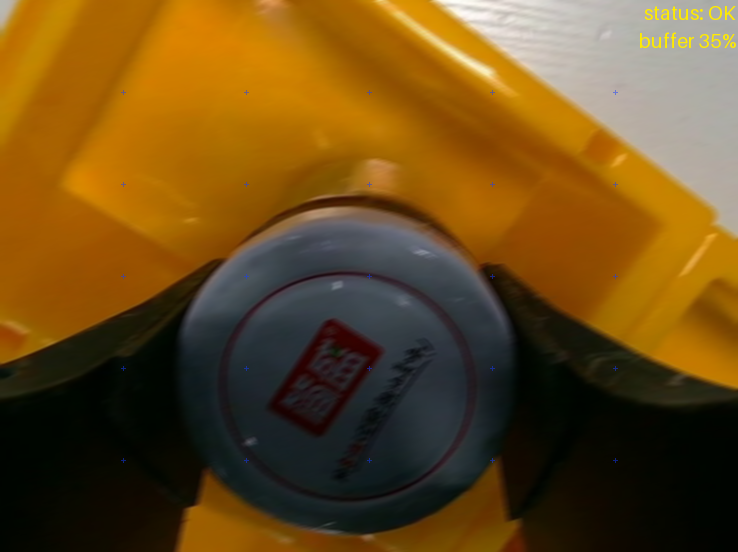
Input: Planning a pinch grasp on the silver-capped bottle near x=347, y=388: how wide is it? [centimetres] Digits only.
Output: 5.8
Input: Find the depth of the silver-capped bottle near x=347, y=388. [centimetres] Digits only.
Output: 9.7
